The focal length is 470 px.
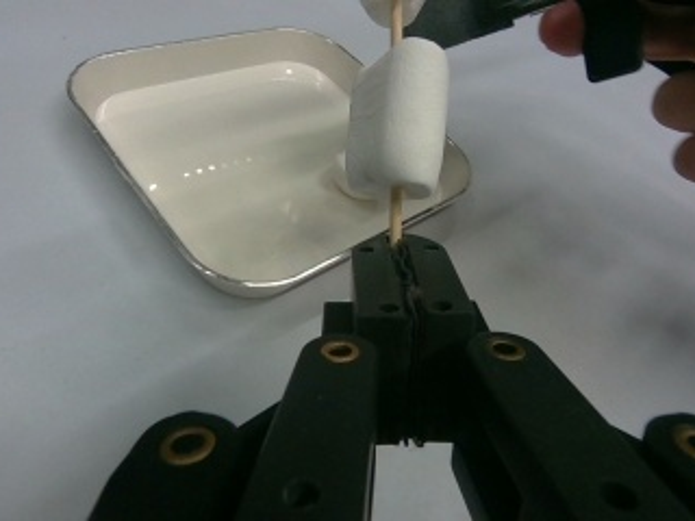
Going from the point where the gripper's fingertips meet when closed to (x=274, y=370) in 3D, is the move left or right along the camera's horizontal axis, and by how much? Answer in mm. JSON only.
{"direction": "left", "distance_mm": 36}

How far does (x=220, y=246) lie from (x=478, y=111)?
202mm

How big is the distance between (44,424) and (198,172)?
11.8 centimetres

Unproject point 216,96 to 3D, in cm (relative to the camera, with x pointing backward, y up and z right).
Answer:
(-24.9, 8.7, -6.9)

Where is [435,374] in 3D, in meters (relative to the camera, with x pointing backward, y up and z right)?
(-0.079, -0.019, 0.015)

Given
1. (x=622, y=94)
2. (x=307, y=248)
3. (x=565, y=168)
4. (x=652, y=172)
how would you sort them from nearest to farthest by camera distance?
(x=307, y=248)
(x=565, y=168)
(x=652, y=172)
(x=622, y=94)

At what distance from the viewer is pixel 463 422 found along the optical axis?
76 millimetres

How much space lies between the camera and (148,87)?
0.24 m

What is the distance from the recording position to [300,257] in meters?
0.20

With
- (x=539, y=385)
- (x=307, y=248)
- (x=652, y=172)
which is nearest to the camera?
(x=539, y=385)

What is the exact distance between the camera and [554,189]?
0.28 metres

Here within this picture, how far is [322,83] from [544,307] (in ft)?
0.58

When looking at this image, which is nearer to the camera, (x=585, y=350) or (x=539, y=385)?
(x=539, y=385)

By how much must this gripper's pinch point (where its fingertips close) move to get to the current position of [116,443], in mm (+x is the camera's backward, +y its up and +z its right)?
(-27, -47, -79)

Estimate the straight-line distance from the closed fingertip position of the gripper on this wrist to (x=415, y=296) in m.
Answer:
0.03

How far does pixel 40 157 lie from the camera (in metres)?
0.20

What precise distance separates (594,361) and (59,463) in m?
0.20

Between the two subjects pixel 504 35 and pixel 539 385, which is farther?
pixel 504 35

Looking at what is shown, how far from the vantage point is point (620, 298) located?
23.2 centimetres

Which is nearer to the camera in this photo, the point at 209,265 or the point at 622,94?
the point at 209,265

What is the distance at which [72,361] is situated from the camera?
0.497 ft

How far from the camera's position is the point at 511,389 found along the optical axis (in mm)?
64

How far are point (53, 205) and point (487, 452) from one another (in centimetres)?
18.8

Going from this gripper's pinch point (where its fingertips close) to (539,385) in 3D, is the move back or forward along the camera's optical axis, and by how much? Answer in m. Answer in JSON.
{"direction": "back", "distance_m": 0.049}

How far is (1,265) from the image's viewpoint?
0.17 m

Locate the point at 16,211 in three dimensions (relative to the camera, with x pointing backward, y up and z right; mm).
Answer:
(-180, 19, -127)

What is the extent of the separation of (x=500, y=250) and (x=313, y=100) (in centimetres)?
13.3
